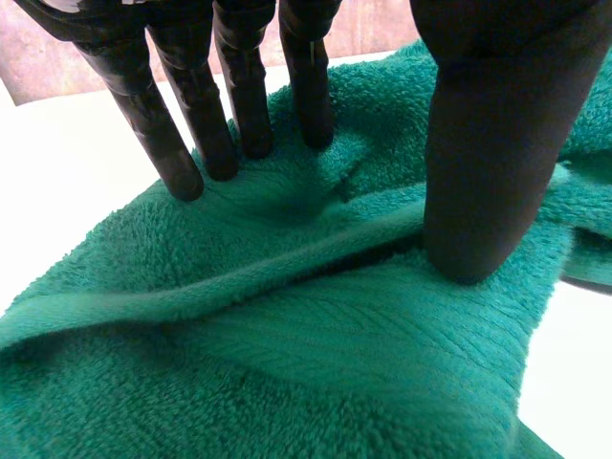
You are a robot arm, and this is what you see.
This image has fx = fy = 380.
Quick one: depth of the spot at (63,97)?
58.9 centimetres.
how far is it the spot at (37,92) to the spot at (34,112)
10.8 centimetres.
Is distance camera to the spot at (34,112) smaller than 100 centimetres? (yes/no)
Yes.
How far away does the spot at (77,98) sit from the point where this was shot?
56.4 centimetres.
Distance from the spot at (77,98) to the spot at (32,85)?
9.8 centimetres.
